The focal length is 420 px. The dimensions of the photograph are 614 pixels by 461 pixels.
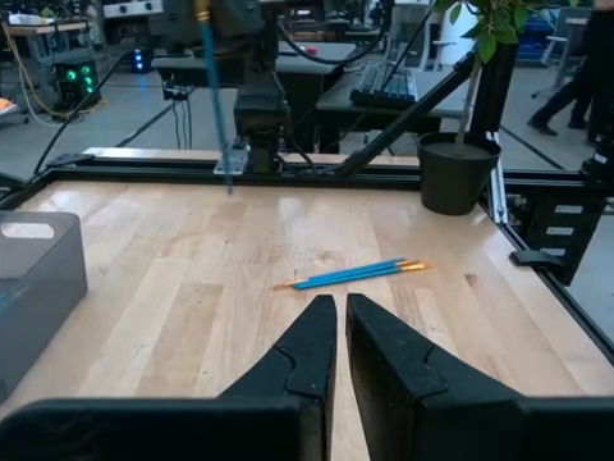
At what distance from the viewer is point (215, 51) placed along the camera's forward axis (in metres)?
0.353

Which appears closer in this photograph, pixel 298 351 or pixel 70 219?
pixel 298 351

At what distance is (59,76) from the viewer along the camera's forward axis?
13.662ft

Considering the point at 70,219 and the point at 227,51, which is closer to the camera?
the point at 227,51

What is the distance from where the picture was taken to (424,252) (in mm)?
539

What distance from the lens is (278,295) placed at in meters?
0.452

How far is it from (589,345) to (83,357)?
47.2cm

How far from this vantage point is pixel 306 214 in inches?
24.55

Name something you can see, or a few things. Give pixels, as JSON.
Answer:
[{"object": "dangling thin blue brush", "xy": [215, 88]}]

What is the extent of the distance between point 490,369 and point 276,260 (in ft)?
0.853

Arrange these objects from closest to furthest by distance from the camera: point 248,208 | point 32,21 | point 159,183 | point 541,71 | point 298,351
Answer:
point 298,351 → point 248,208 → point 159,183 → point 32,21 → point 541,71

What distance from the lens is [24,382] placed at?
33.6 cm

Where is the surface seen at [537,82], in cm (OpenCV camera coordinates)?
(296.1, -189.8, 537.3)

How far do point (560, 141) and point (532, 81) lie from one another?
229.8 centimetres

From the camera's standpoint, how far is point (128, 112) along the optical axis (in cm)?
408.6

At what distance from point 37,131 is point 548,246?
13.926ft

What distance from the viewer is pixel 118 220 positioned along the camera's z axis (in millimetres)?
586

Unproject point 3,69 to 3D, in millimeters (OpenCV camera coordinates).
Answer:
(-2909, -1536, 3869)
